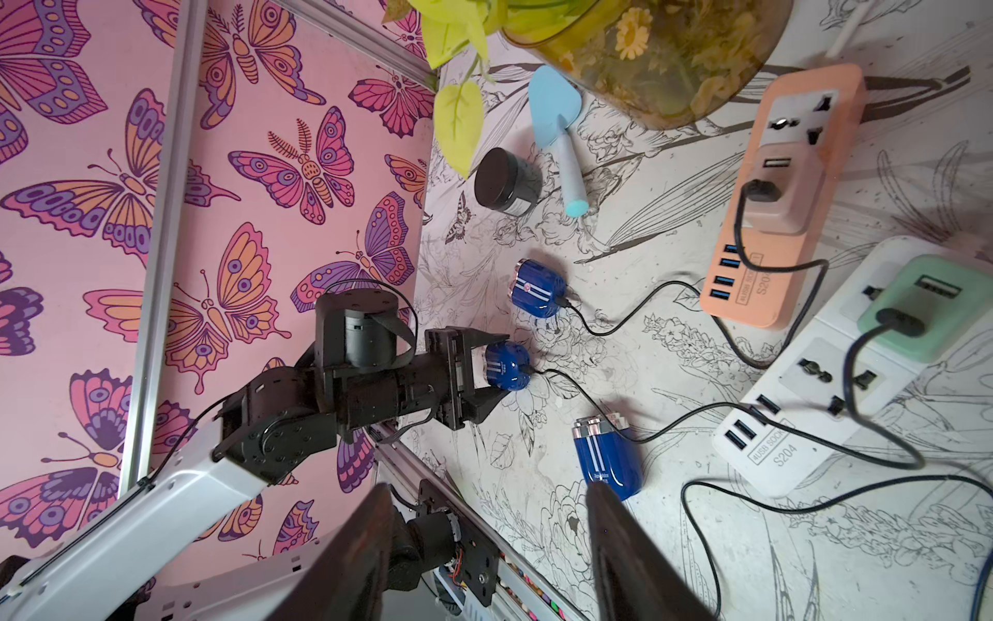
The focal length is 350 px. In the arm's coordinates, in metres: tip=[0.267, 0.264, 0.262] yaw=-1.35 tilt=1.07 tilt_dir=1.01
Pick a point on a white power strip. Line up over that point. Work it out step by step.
White power strip: pixel (773, 458)
Where the gripper would land: (759, 433)
Error right in the image ≈ 0.005 m
Error up in the image ≈ -0.013 m
Image right, in the arm's axes = (cos(yaw), sin(yaw)) = (cos(-1.35), sin(-1.35)) = (0.219, -0.976)
Image up, in the arm's axes = (-sin(yaw), cos(yaw)) = (0.976, 0.219)
Move = error right × image right + error up × image up = 0.005 × (0.219, -0.976) + (-0.013) × (0.976, 0.219) = (-0.012, -0.008) m
Target = tip + move = (0.267, 0.264) + (-0.012, -0.008) = (0.255, 0.256) m
Distance to move = √((-0.012)² + (-0.008)²) = 0.014 m
Already lined up (within 0.02 m)? 0.014 < 0.02, so yes
